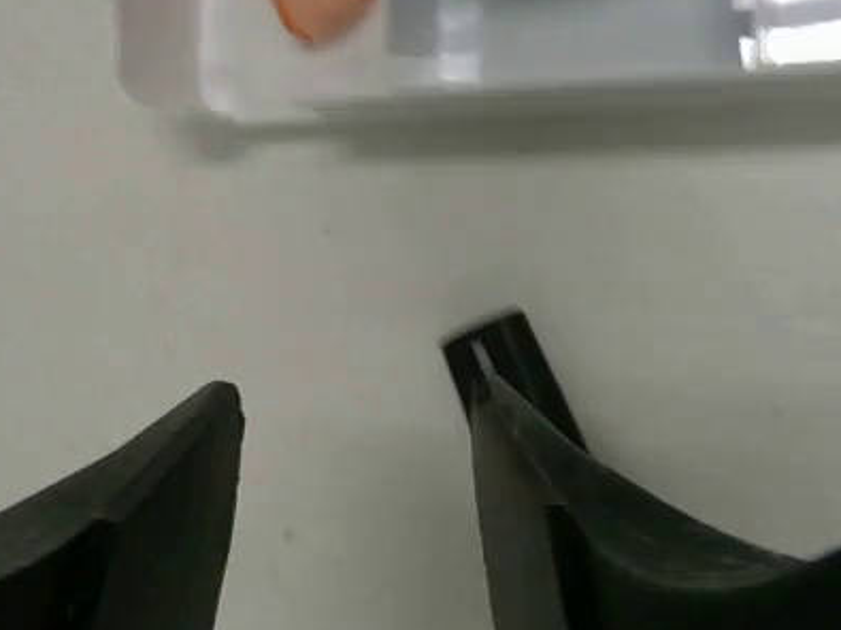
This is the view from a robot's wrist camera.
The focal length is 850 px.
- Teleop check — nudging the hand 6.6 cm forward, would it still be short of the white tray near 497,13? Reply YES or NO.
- YES
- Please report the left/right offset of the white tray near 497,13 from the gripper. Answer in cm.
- right by 3.4 cm
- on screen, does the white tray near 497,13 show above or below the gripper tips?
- above
